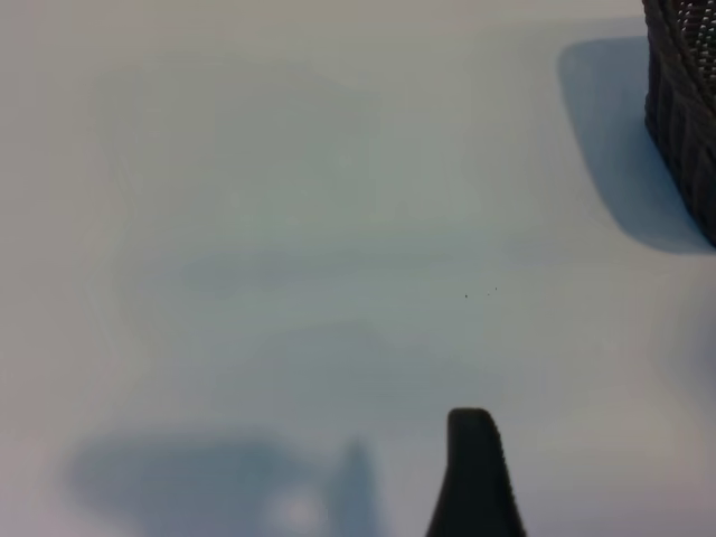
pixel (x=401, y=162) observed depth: 37.1cm.
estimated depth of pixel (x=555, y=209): 35.5cm.
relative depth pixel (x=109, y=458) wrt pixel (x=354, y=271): -5.3cm.
